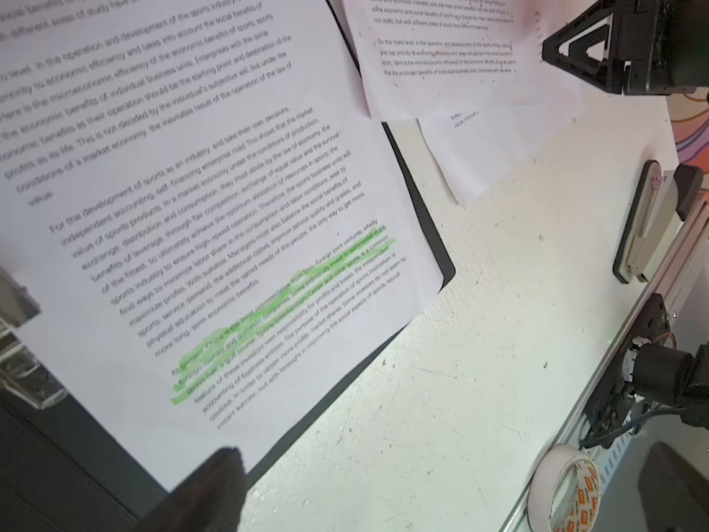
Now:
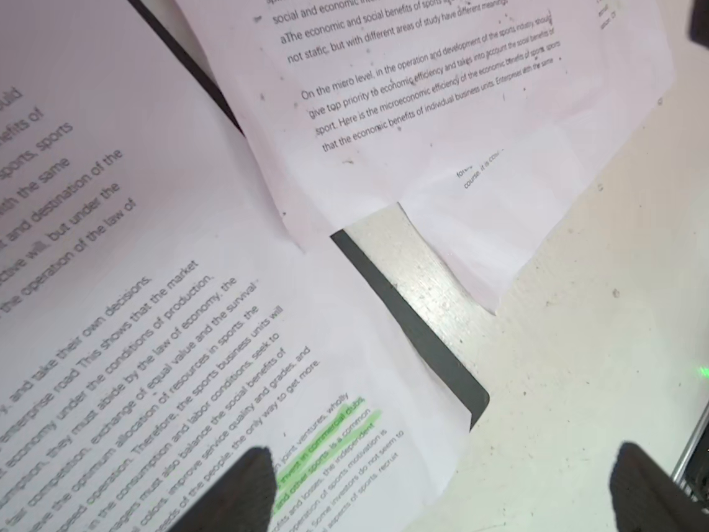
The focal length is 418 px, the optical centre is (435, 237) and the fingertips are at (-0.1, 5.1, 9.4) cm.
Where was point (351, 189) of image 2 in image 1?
[394, 100]
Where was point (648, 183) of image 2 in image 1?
[565, 170]
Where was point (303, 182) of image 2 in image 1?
[372, 86]
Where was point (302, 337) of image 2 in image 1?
[358, 174]
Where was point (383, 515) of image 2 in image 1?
[385, 316]
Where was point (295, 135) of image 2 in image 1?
[371, 60]
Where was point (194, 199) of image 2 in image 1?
[318, 75]
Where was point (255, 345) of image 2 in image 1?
[332, 170]
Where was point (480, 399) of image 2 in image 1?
[449, 270]
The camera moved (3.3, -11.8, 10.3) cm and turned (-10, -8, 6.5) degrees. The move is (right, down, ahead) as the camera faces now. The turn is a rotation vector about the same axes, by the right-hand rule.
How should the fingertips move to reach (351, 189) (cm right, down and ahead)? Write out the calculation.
Match in image 1: (394, 100)
Lens distortion: small, but non-square pixels can throw off triangulation
Depth ≈ 17.2 cm
Right of the camera = (x - centre x) · depth / focal length = (351 - 435) · 17.2 / 418 = -3.5 cm
Down from the camera = (y - centre y) · depth / focal length = (189 - 237) · 17.2 / 418 = -2.0 cm
From the fingertips = (right, down, depth) - fingertips = (-3.5, -2.0, 17.2) - (-0.1, 5.1, 9.4) = (-3.4, -7.1, 7.8) cm
If I closed now, would that point be between the fingertips? no
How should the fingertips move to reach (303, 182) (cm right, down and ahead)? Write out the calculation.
Match in image 1: (372, 86)
Lens distortion: small, but non-square pixels can throw off triangulation
Depth ≈ 16.1 cm
Right of the camera = (x - centre x) · depth / focal length = (303 - 435) · 16.1 / 418 = -5.1 cm
Down from the camera = (y - centre y) · depth / focal length = (182 - 237) · 16.1 / 418 = -2.1 cm
From the fingertips = (right, down, depth) - fingertips = (-5.1, -2.1, 16.1) - (-0.1, 5.1, 9.4) = (-5.0, -7.2, 6.7) cm
If I closed now, would that point be between the fingertips? no
